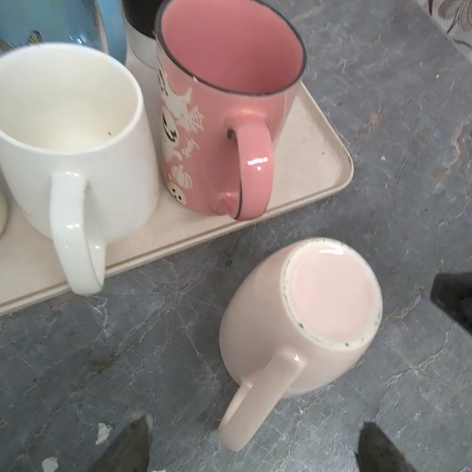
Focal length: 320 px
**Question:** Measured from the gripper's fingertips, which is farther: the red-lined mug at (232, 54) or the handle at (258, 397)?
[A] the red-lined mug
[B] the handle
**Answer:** A

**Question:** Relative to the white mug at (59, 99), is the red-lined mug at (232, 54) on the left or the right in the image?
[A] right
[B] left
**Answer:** A

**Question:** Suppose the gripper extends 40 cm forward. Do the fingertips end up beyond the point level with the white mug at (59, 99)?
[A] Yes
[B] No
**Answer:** A

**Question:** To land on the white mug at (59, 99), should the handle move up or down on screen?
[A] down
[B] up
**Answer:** B

